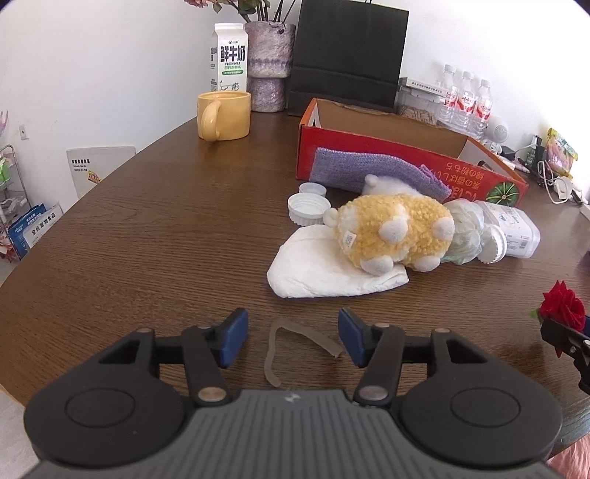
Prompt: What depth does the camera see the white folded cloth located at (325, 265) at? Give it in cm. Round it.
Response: 20 cm

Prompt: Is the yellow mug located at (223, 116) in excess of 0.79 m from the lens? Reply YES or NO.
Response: NO

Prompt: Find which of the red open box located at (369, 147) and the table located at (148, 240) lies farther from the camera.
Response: the red open box

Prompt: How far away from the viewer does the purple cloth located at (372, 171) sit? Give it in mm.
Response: 251 mm

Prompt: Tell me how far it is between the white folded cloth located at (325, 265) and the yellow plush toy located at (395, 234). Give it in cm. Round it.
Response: 5 cm

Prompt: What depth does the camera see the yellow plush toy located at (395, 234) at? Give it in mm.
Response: 175 mm

